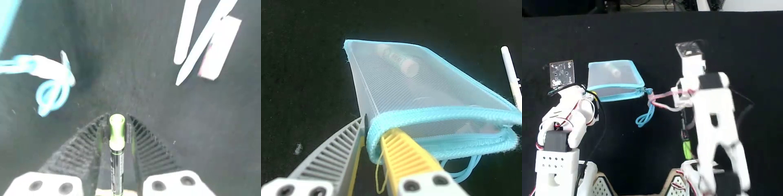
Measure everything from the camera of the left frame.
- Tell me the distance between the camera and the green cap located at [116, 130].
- 124 millimeters
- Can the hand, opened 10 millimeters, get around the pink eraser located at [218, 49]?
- no
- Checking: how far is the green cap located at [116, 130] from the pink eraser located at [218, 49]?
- 150 millimeters
